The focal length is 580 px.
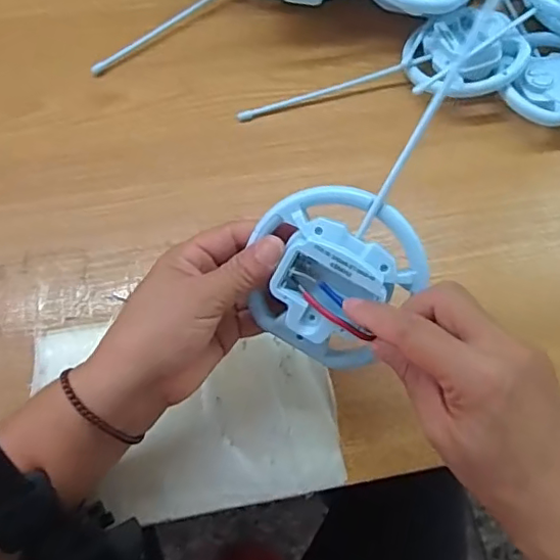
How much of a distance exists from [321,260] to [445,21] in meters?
0.304

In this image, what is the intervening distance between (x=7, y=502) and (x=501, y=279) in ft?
1.154

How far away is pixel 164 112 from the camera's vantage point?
497 mm

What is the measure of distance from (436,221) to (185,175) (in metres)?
0.208

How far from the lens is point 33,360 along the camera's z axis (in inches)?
16.65

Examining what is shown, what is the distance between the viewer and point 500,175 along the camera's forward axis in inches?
18.79

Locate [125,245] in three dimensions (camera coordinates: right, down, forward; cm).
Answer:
(-12.0, -2.7, 45.9)

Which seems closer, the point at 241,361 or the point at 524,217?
the point at 241,361

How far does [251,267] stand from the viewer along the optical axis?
0.326m

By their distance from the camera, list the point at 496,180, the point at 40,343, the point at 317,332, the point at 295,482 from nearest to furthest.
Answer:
the point at 317,332 → the point at 295,482 → the point at 40,343 → the point at 496,180

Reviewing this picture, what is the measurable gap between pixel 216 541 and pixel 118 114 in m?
0.865

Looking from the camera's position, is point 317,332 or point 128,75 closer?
point 317,332

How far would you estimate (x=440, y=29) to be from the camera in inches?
19.31

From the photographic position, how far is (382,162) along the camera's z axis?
47.5cm

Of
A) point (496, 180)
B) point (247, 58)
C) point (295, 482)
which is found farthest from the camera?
point (247, 58)

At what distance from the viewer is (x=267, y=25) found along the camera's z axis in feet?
1.762

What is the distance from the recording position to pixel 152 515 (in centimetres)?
37.4

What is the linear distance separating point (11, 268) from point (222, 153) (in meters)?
0.187

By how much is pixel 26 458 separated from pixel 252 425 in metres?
0.143

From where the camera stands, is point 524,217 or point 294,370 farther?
point 524,217

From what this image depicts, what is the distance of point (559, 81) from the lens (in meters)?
0.476

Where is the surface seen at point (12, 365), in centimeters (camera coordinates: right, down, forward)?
(-18.8, 6.0, 42.2)

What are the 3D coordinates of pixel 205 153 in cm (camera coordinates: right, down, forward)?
(-6.2, -10.6, 48.8)
